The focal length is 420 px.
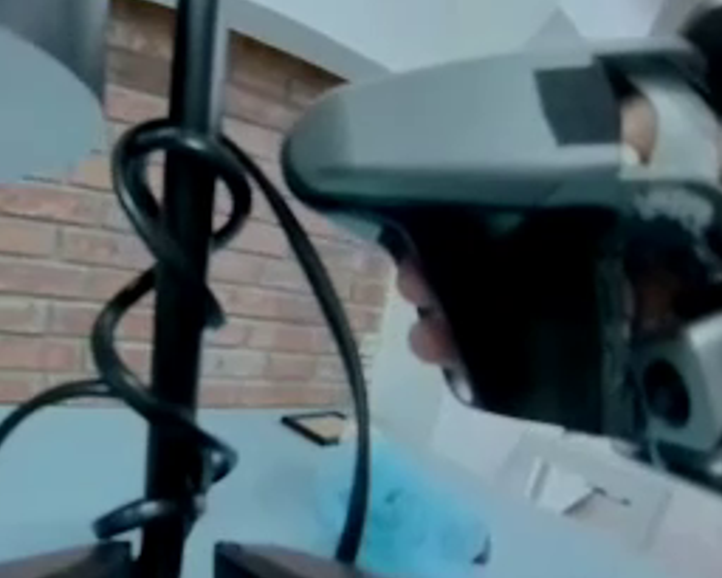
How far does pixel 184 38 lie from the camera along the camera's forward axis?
0.095 m

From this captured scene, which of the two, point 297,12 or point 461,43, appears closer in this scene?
point 297,12

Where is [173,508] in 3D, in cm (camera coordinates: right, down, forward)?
(-4.1, 5.3, 8.6)

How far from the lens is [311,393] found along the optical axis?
0.900 m

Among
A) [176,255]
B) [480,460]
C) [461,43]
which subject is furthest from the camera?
[480,460]

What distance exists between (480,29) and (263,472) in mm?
969

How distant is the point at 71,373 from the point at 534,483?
175.0cm

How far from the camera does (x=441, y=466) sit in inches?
29.85

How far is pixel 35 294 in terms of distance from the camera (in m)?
0.495

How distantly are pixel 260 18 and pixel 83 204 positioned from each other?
403 mm

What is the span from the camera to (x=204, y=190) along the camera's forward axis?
89 millimetres

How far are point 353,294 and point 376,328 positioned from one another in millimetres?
115

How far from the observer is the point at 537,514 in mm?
642

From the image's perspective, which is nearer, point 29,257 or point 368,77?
point 29,257

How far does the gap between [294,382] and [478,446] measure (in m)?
0.488

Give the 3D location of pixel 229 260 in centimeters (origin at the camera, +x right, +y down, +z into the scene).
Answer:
(-22.3, -5.3, 72.8)

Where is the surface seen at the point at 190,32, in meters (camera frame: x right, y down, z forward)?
(-0.037, -0.067, 0.096)

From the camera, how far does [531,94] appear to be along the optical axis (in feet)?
0.303

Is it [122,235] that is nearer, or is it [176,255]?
[176,255]

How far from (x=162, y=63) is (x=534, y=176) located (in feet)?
2.318

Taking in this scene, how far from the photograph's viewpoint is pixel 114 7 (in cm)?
53.7

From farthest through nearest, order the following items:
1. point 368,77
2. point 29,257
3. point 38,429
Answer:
point 368,77
point 29,257
point 38,429

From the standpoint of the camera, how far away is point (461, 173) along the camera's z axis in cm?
9.6
